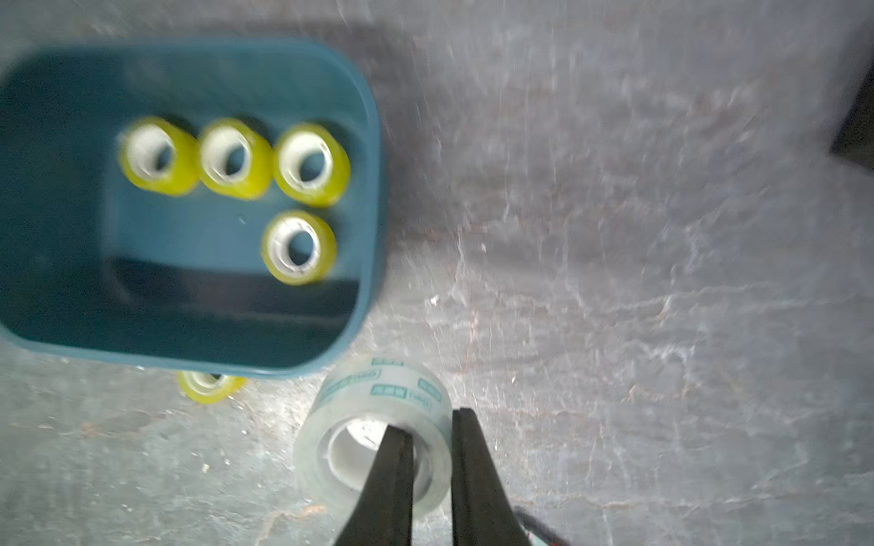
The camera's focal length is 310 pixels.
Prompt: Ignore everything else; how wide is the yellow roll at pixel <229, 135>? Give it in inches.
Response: 1.9 inches

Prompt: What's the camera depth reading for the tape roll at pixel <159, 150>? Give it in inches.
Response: 9.2 inches

